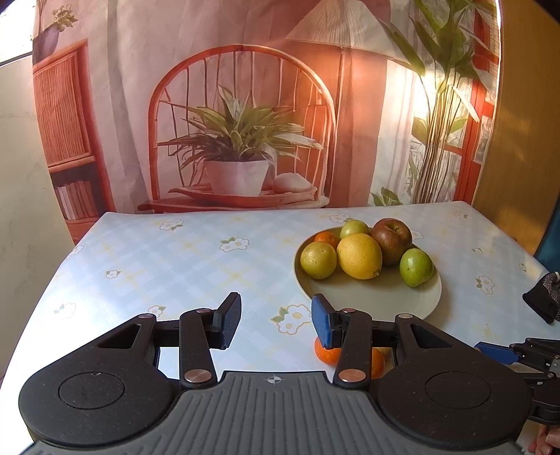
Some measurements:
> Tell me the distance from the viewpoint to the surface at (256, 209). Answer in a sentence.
The surface at (256, 209) sits 60.4cm from the camera.
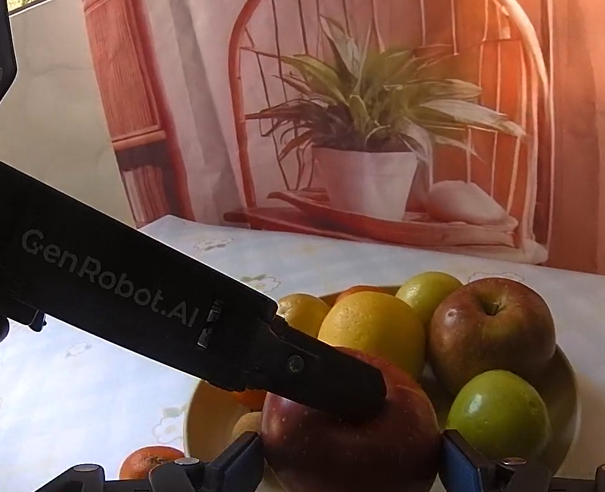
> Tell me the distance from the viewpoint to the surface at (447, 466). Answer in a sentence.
The surface at (447, 466) sits 10.7cm from the camera.
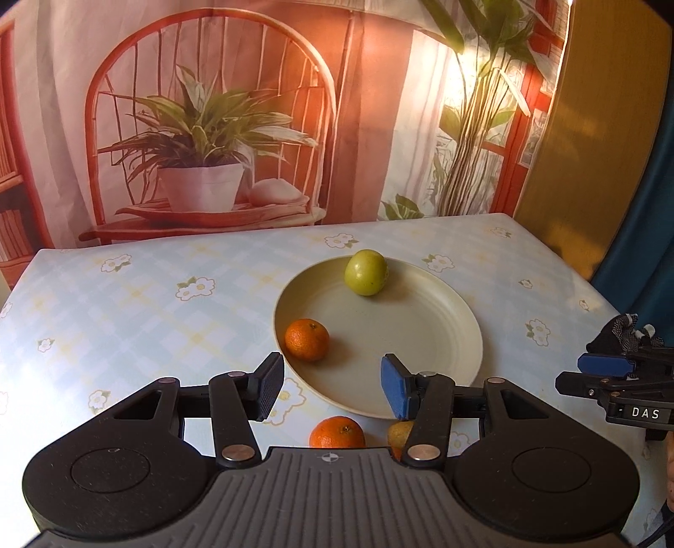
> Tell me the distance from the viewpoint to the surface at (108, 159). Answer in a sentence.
The surface at (108, 159) sits 38.1cm from the camera.
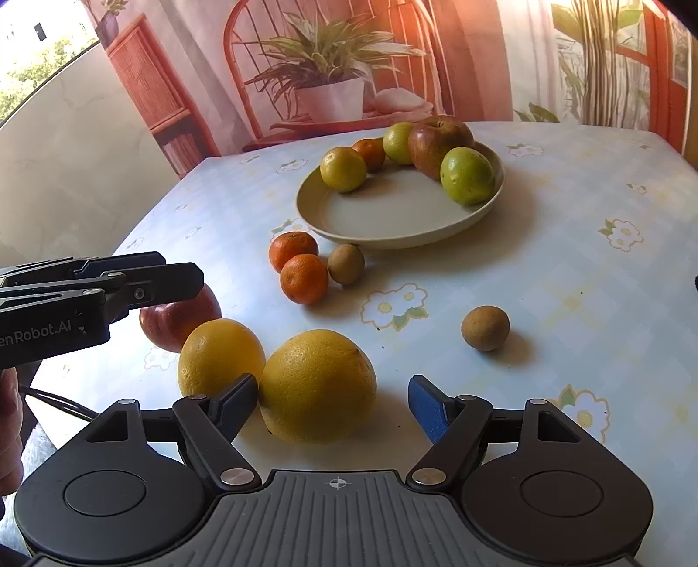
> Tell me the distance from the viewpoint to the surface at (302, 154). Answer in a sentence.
The surface at (302, 154) sits 45.0cm from the camera.
